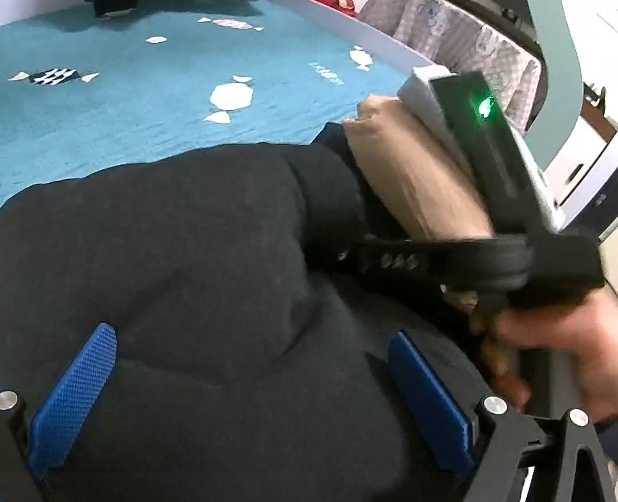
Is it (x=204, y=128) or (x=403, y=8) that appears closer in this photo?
(x=204, y=128)

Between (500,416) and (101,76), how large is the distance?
65.7 centimetres

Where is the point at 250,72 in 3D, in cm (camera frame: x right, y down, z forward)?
(-10.4, -34.7, 60.6)

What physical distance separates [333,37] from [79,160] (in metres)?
0.86

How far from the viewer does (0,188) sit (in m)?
0.28

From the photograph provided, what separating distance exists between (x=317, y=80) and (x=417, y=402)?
698 millimetres

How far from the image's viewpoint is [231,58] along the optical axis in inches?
24.69

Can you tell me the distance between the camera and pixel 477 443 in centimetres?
7.1

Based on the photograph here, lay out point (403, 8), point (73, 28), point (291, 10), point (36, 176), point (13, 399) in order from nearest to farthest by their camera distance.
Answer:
1. point (13, 399)
2. point (36, 176)
3. point (73, 28)
4. point (403, 8)
5. point (291, 10)

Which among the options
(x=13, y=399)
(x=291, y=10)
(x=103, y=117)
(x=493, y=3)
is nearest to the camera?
(x=13, y=399)

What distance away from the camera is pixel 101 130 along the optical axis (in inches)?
15.23

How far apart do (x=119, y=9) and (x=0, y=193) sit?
61.2 centimetres

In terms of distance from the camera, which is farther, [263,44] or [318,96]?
[263,44]

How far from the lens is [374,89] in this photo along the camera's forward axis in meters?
0.73

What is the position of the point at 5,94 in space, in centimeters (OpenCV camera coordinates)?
(-49.5, -26.2, 36.5)

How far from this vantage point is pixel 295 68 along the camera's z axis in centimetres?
68.1

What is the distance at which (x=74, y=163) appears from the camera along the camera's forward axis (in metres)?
0.34

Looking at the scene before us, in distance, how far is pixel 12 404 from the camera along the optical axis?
0.186 ft

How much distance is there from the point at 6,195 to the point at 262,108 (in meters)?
0.41

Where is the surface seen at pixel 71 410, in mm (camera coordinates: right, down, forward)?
(-64, 46, 72)

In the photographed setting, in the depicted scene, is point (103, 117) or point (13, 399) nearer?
point (13, 399)

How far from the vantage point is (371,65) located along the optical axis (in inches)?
33.34

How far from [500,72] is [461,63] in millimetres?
118
